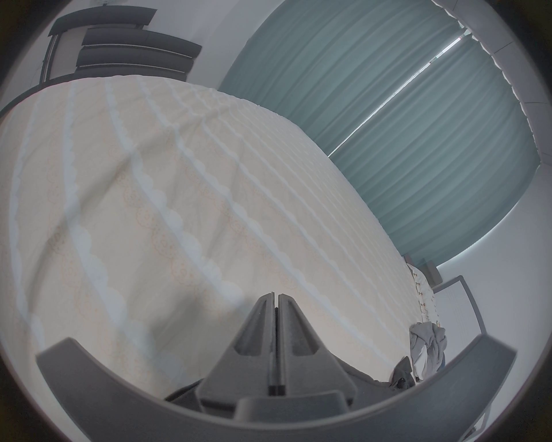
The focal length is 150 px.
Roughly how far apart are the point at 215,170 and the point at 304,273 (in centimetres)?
18.9

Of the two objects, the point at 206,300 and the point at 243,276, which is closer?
the point at 206,300

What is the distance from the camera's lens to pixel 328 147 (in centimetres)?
127.3

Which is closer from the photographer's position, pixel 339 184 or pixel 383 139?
pixel 339 184

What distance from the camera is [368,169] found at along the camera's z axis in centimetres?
117.9

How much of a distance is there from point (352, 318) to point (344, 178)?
0.924 meters

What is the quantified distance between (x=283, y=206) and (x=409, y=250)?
179.7cm

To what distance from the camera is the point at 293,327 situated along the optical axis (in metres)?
0.063

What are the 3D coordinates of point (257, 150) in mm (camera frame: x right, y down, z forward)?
(-39, -157, 313)

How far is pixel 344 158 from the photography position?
1.246 m

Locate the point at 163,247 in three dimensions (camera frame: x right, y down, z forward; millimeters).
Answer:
(-93, 22, 106)

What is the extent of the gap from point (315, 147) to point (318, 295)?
0.935 metres

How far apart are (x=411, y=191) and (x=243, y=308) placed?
1.616 meters

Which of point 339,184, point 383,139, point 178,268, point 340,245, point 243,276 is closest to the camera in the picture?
point 178,268

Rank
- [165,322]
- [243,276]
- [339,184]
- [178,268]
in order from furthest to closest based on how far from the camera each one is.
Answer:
1. [339,184]
2. [243,276]
3. [178,268]
4. [165,322]

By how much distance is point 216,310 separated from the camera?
10.7cm

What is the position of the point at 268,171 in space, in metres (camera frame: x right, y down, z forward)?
(-0.014, -0.098, 0.287)

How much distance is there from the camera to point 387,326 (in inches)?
10.48

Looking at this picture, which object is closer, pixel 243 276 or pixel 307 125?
pixel 243 276

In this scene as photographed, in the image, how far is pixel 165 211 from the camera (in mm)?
122

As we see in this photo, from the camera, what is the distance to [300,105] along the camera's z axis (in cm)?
122.0

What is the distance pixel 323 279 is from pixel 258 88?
194.1 cm

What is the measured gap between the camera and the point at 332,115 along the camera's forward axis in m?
1.136
